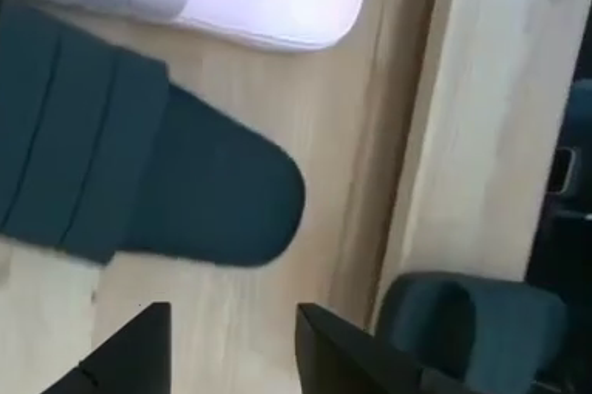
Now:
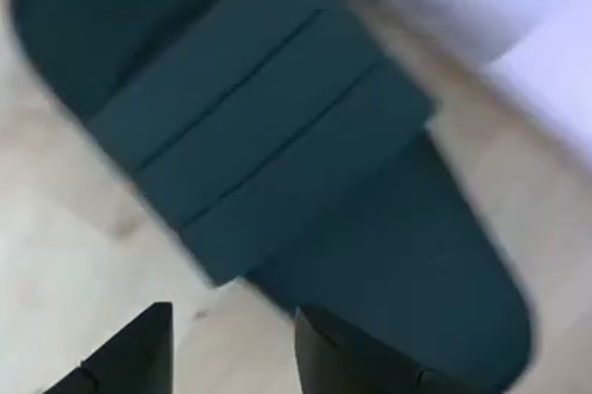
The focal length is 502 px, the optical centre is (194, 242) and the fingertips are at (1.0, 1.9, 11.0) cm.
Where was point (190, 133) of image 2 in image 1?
[26, 175]
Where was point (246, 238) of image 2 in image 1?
[110, 222]
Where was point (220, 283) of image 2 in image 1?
[107, 263]
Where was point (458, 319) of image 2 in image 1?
[256, 191]
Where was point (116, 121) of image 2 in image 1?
out of view
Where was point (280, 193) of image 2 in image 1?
[113, 179]
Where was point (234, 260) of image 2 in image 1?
[109, 242]
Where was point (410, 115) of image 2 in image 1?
[158, 78]
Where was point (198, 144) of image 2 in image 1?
[37, 179]
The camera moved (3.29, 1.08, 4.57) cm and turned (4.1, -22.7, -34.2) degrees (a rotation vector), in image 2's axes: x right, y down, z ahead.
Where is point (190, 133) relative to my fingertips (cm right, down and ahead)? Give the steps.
Match in image 1: (26, 175)
Lens distortion: small
Without the rotation = (26, 175) rotated by (-4.1, 22.7, 34.2) degrees = (273, 189)
Disparity in x = 273 − 190 = 83 px
Pixels from centre = 273 − 194 = 79 px
Depth = (focal length × move right − pixels from centre × move ahead) ÷ disparity = (502 × 3.29 − 79 × 4.57) ÷ 83 = (1651.58 − 361.03) ÷ 83 = 1290.55 ÷ 83 = 15.5 cm
Right of the camera = (x − centre x) × depth ÷ focal length = (190 − 194) × 15.5 ÷ 502 = -0.1 cm
Down from the camera = (y − centre y) × depth ÷ focal length = (133 − 242) × 15.5 ÷ 502 = -3.4 cm
Offset = (right, down, depth) − fingertips = (-0.1, -3.4, 15.5) − (1.0, 1.9, 11.0) = (-1.1, -5.3, 4.5) cm
Is that point where the fingertips would close? no
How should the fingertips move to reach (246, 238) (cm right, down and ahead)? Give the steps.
Match in image 1: (110, 222)
Lens distortion: small
Without the rotation = (110, 222) rotated by (-4.1, 22.7, 34.2) degrees = (316, 271)
Disparity in x = 316 − 246 = 70 px
Pixels from centre = 316 − 194 = 122 px
Depth = (focal length × move right − pixels from centre × move ahead) ÷ disparity = (502 × 3.29 − 122 × 4.57) ÷ 70 = (1651.58 − 557.54) ÷ 70 = 1094.04 ÷ 70 = 15.6 cm
Right of the camera = (x − centre x) × depth ÷ focal length = (246 − 194) × 15.6 ÷ 502 = 1.6 cm
Down from the camera = (y − centre y) × depth ÷ focal length = (238 − 242) × 15.6 ÷ 502 = -0.1 cm
Offset = (right, down, depth) − fingertips = (1.6, -0.1, 15.6) − (1.0, 1.9, 11.0) = (0.6, -2.0, 4.6) cm
Is that point where the fingertips would close? no
